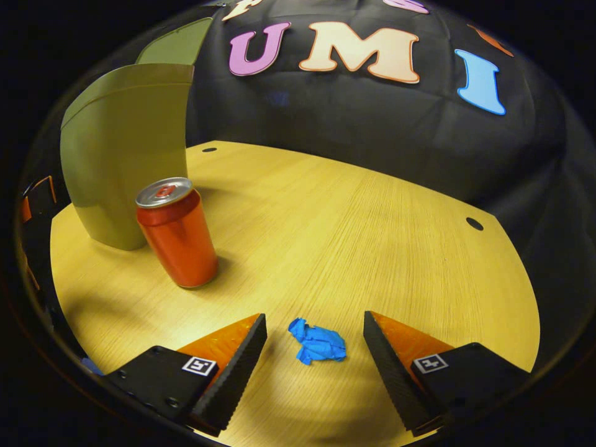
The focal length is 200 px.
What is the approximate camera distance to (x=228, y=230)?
0.907 ft

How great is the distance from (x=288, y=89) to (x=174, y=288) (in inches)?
28.37

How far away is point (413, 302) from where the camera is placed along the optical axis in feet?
0.60

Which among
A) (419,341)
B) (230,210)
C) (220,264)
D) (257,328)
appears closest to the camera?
(419,341)

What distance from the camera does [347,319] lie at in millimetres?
168

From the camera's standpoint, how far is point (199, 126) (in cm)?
68.4

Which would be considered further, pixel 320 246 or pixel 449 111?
pixel 449 111

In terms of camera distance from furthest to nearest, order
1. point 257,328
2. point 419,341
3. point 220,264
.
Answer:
1. point 220,264
2. point 257,328
3. point 419,341

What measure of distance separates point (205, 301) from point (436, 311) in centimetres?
26.2

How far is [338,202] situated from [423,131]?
0.39 m

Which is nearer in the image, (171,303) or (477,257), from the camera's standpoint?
(171,303)

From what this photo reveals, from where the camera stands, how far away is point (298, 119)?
0.60 metres

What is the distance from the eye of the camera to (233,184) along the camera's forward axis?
40.3cm

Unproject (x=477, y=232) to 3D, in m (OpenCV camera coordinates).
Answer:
(0.425, 0.020, 0.321)

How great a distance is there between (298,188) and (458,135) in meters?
0.50

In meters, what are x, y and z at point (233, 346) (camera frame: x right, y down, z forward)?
(-0.040, 0.080, 0.090)

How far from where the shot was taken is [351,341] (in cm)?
14.6

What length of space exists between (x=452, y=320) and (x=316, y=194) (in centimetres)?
34.7

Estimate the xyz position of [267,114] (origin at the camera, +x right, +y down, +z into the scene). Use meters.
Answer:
(-0.127, -0.473, 0.642)

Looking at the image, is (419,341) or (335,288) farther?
(335,288)

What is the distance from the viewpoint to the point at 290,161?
0.56 meters

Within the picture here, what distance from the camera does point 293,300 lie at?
18.6 cm

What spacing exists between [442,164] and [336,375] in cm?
63.7
